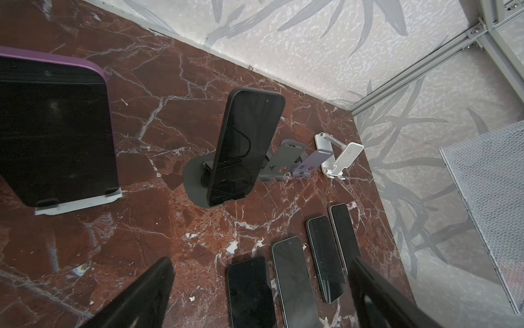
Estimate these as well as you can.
1. Would light from a torch held at the black phone at <243, 148> have to travel left or right across the picture to reach the purple-edged phone at <53, 136>?
A) left B) right
A)
2. Rebuilding this photo as paper cutout layers, should the black phone at <243, 148> be placed behind the purple-edged phone at <53, 136>?
A) no B) yes
B)
3. Imagine a barrier running down the left edge of the frame. Which would be nearer to it sideways, the purple-edged phone at <53, 136> or the black phone at <243, 148>?
A) the purple-edged phone B) the black phone
A)
4. To put the white stand at <79, 205> dead centre, is aiming the camera a bit more to the right the correct fix?
A) no B) yes
A)
